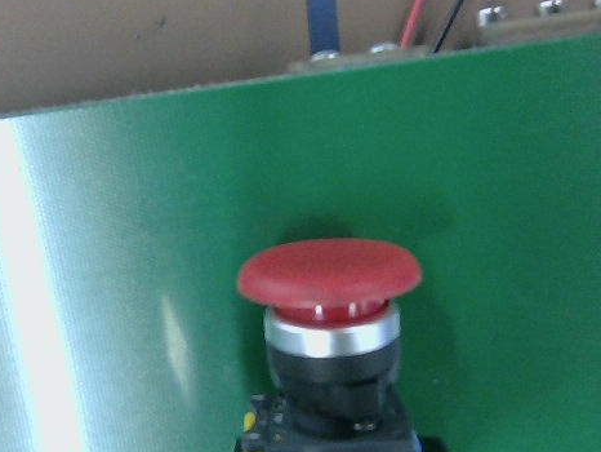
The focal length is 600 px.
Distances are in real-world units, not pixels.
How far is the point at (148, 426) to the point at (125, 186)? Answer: It's about 0.064 m.
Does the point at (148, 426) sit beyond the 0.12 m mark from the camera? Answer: Yes
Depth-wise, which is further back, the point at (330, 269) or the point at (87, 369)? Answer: The more distant is the point at (87, 369).
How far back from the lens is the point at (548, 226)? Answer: 0.153 m, roughly.
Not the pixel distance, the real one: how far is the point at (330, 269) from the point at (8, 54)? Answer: Just about 0.155 m.
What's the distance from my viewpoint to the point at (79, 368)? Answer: Roughly 0.156 m from the viewpoint.
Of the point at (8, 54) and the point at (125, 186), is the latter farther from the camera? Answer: No
